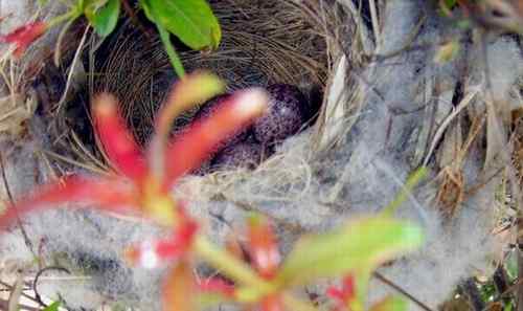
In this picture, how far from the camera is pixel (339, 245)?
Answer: ~29.3 cm
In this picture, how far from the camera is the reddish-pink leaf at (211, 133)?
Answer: ~29.6 cm
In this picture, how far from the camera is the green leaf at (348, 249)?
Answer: ~29.2 cm
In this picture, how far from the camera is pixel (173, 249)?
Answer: ~30.6 cm
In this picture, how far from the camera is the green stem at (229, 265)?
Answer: ~31.2 cm
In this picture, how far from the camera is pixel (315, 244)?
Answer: ~30.0 cm
